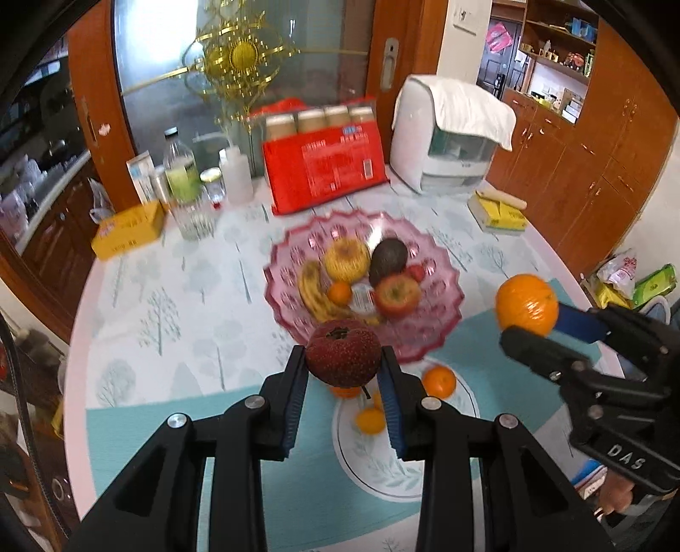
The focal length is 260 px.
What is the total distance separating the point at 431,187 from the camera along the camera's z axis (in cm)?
59.6

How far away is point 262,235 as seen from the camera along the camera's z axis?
0.48 m

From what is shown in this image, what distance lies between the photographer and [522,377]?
332 mm

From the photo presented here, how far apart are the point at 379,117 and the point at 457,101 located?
235 mm

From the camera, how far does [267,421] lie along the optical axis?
75 millimetres

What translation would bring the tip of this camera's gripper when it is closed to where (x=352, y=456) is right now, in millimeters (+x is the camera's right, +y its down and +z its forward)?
(17, 170, 138)

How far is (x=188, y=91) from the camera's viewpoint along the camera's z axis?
0.40 m

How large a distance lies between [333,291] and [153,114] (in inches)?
23.57

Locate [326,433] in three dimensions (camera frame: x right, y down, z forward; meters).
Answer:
(-0.014, 0.179, 0.286)

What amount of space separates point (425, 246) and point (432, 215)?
0.20m

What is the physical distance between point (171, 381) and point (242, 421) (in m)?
0.33

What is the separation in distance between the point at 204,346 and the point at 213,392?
74mm

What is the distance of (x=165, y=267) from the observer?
0.42 meters

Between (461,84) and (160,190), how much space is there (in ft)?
2.42

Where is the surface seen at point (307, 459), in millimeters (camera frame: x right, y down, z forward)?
(-37, 206, 264)

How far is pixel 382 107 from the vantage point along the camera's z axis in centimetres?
56.3

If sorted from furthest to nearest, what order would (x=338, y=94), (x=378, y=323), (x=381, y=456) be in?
(x=338, y=94) > (x=378, y=323) > (x=381, y=456)

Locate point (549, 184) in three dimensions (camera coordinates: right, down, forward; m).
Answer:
(1.607, -0.790, 1.381)

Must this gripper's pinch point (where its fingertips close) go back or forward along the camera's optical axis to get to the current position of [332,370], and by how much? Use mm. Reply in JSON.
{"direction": "back", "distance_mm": 26}

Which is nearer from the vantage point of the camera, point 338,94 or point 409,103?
point 409,103

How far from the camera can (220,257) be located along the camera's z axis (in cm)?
44.5

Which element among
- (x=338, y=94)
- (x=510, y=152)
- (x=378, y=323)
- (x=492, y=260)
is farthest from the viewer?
(x=510, y=152)

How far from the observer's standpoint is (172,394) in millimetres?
291

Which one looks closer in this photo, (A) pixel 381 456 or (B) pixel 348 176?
(A) pixel 381 456

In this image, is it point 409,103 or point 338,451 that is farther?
point 409,103

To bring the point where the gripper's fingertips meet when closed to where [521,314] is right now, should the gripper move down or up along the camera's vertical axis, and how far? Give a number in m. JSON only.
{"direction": "up", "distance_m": 0.021}

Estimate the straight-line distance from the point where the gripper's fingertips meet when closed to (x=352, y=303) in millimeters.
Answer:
268
